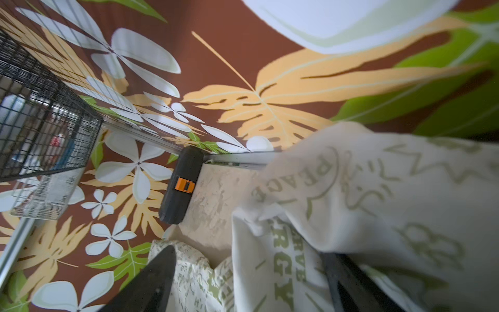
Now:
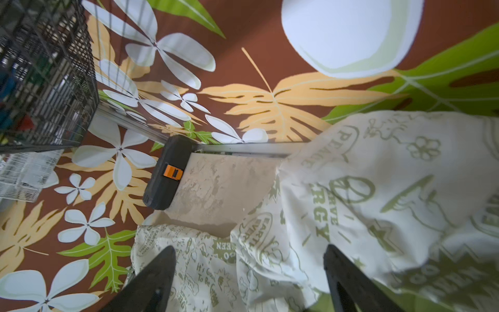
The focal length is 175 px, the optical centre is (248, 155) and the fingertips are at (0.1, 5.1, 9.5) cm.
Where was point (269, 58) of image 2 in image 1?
[232, 41]
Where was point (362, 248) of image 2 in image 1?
out of view
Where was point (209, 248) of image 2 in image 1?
[204, 283]
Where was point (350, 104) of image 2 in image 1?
[369, 94]
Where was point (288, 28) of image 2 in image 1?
out of view
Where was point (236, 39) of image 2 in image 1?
[178, 20]
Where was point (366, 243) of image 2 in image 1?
out of view
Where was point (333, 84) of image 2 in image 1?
[334, 67]
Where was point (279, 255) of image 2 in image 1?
out of view
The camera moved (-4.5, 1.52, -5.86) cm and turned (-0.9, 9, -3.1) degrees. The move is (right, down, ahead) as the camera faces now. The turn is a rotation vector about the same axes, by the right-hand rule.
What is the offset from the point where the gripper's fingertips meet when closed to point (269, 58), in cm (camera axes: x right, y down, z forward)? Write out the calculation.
In image 1: (232, 41)
Lens distortion: small
Without the rotation = (232, 41) rotated by (0.9, -9, 3.1) degrees = (210, 33)
Parallax in x = 210 - 269 = -59 px
Pixels from centre = 210 - 248 = -38 px
Depth = (focal length * move right - pixels from centre * move ahead) / parallax = (175 * (-4.5) - (-38) * (-5.86)) / (-59) = (-787.5 - 222.68) / (-59) = -1010.18 / (-59) = 17.1 cm
Right of the camera: about 2.0 cm
Down from the camera: about -8.8 cm
From the fingertips = (right, down, depth) - fingertips = (2.0, -8.8, 17.1) - (0.1, 5.1, 9.5) = (1.9, -13.9, 7.6) cm
Between the fingers? no
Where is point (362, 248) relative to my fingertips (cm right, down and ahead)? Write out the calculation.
In image 1: out of view, so can't triangulate
Depth: about 11.5 cm
Right of the camera: about 7.5 cm
Down from the camera: about 5.7 cm
From the fingertips = (right, down, depth) - fingertips = (7.5, 5.7, 11.5) - (0.1, 5.1, 9.5) = (7.4, 0.6, 2.0) cm
Between the fingers? no
